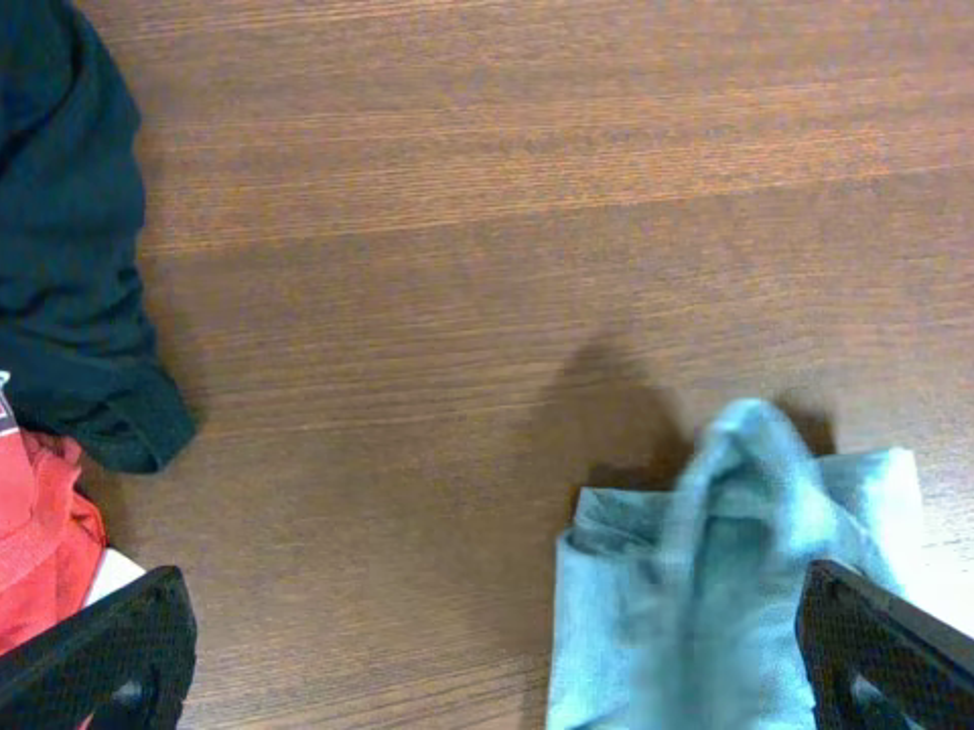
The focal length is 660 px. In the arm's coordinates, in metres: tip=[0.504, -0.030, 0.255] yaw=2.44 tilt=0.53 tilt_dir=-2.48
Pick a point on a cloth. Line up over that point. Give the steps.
Cloth: pixel (686, 558)
Where the gripper would land: (440, 458)
Gap right in the image: about 0.132 m
Gap up in the image: about -0.052 m
Image right, in the arm's axes = (cos(yaw), sin(yaw)) = (cos(2.44), sin(2.44)) = (-0.764, 0.645)
Image up, in the arm's axes = (-sin(yaw), cos(yaw)) = (-0.645, -0.764)
Move = gap right * image right + gap up * image up = 0.132 * (-0.764, 0.645) + (-0.052) * (-0.645, -0.764) = (-0.067, 0.125) m
New position = tip + move = (0.504, -0.030) + (-0.067, 0.125) = (0.437, 0.095) m
Distance to move = sqrt((-0.067)^2 + 0.125^2) = 0.142 m
Lined up before the move (within 0.02 m)? 0.142 >= 0.02, so no
